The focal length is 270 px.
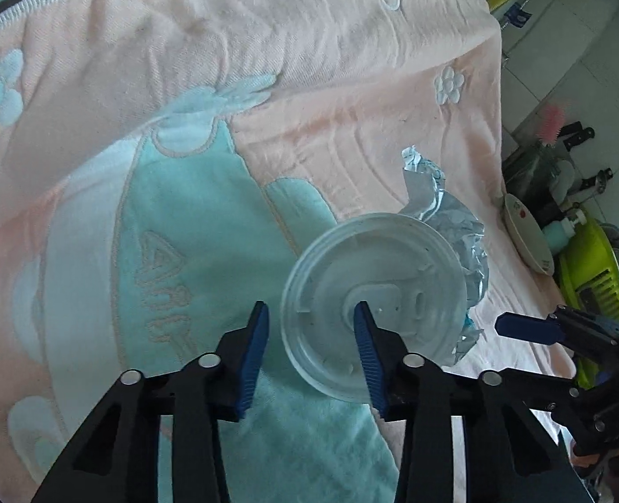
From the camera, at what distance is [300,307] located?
117 millimetres

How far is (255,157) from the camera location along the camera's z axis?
0.183m

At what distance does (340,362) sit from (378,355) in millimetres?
36

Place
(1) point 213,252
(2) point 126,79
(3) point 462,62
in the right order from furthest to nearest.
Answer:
(3) point 462,62 > (1) point 213,252 > (2) point 126,79

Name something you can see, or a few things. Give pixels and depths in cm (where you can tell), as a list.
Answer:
- white plate (528, 229): 42.3 cm
- clear round plastic lid (373, 305)
- crumpled foil-and-paper wrapper (450, 221): 13.4 cm
- lime-green basket (590, 273)

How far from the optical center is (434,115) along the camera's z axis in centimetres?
23.7

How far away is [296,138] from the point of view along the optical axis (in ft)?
0.658

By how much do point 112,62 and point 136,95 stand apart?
2.1cm

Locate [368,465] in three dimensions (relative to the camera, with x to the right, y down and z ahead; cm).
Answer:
(3.1, 11.5, 10.9)

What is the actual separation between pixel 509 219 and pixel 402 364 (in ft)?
1.438

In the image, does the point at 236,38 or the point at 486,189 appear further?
the point at 486,189

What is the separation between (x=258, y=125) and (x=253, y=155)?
0.95 inches

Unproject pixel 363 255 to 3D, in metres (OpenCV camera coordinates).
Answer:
(0.024, 0.002, 0.120)

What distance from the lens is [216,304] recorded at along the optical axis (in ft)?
0.405

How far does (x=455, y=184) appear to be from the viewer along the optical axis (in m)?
0.301

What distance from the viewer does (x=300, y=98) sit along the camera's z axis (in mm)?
175

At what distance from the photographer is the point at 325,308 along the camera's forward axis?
4.75 inches

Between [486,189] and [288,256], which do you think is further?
[486,189]
